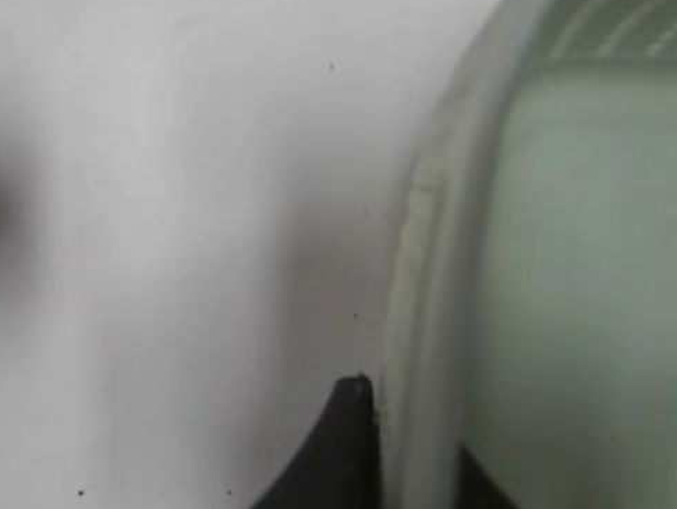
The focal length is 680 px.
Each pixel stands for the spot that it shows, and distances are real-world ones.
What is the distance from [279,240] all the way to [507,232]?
6.9 centimetres

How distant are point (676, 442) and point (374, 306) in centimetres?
10.7

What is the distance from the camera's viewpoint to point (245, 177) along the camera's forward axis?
0.202m

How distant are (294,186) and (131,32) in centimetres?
6.2

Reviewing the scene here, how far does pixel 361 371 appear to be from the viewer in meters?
0.211

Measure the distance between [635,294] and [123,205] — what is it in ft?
0.514

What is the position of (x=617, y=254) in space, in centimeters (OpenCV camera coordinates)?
(8.6, 0.0, 20.7)

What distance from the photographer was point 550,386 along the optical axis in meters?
0.210

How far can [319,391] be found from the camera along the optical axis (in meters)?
0.212

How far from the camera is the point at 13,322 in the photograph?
0.203 m

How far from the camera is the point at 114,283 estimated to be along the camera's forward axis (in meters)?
0.204

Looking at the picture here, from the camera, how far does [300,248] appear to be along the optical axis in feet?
0.676

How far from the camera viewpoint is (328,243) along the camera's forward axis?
0.676 ft

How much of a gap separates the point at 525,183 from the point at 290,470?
138 millimetres

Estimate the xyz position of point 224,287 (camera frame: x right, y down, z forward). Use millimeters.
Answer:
(-34, 10, 206)

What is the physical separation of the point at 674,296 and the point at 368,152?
10.5cm

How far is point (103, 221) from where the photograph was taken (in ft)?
0.661

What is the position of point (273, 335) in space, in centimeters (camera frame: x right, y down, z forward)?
(-2.0, 2.5, 20.9)
